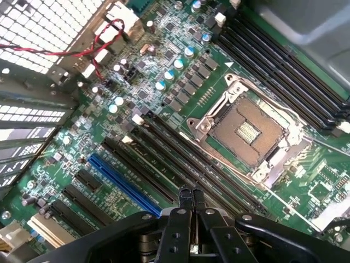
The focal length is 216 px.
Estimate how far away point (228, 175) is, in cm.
20.8
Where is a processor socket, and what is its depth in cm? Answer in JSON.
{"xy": [248, 132], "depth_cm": 20.6}
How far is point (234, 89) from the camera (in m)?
0.20
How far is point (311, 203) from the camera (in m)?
0.21
